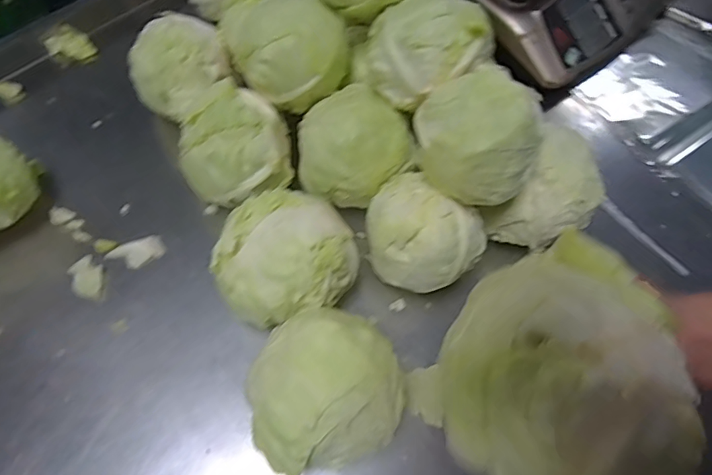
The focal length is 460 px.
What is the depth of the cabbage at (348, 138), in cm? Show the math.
Edge pixels: (355, 83), (355, 208)
Actual span ≈ 13.4 cm
Span in pixels = 208 - 83 = 125 px
Depth = focal length × actual span / span in pixels = 460 × 13.4 / 125 = 49.3 cm
